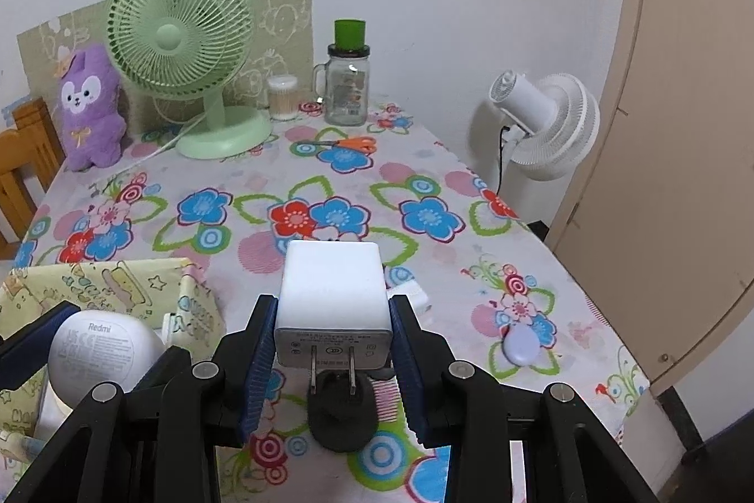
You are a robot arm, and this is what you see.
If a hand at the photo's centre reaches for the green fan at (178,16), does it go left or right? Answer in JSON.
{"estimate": "left"}
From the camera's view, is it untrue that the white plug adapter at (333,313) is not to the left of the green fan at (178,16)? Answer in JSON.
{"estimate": "no"}
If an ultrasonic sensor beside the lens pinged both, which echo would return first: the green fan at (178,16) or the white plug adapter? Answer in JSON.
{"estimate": "the white plug adapter"}
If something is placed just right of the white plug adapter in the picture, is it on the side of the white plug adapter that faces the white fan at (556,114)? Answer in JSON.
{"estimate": "yes"}
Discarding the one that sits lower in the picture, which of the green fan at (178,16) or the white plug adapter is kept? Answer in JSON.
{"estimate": "the green fan"}
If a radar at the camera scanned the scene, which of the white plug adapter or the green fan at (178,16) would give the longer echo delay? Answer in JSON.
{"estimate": "the green fan"}
